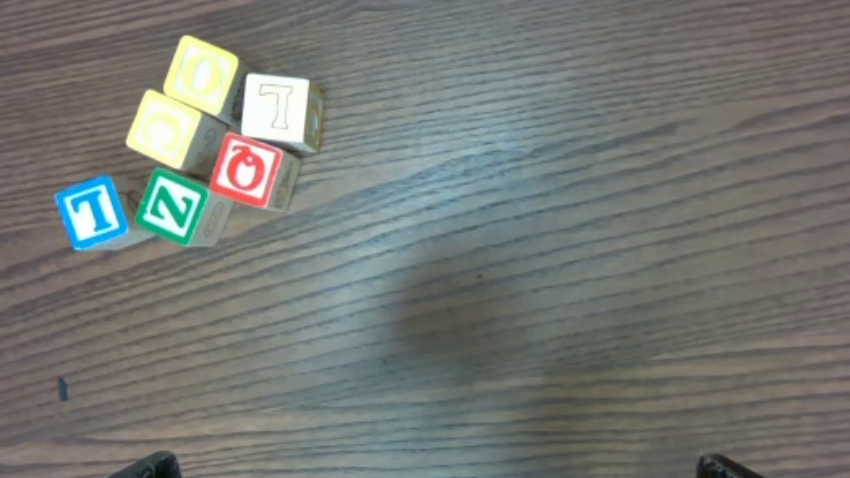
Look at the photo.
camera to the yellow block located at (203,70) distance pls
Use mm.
246 millimetres
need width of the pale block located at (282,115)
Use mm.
37 millimetres
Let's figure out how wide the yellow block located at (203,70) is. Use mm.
30 millimetres
